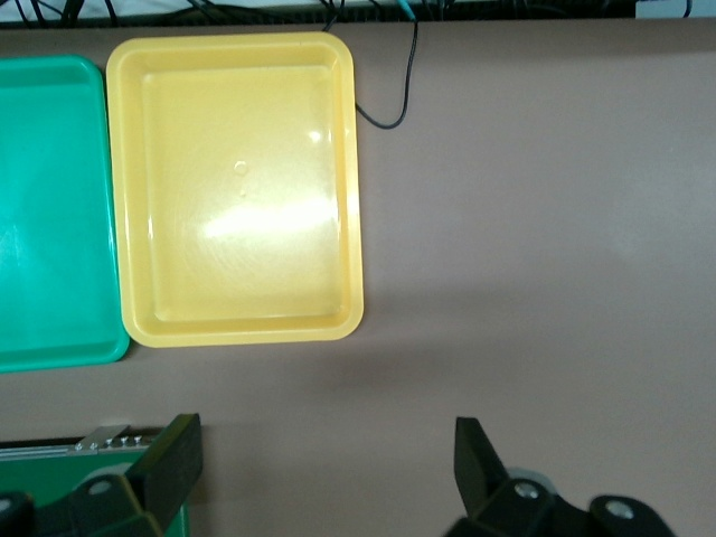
Operator: how much left or right till im lined up with the yellow tray at pixel x=232, y=128
Robot: left by 13.2 centimetres
Operator: How far to go forward till I'm level with the yellow tray at pixel x=232, y=128?
Robot: 35.1 centimetres
Operator: As viewed from the wrist camera, by how much is the yellow tray at pixel x=232, y=128 above or below the gripper's line?
Robot: up by 18.2 centimetres
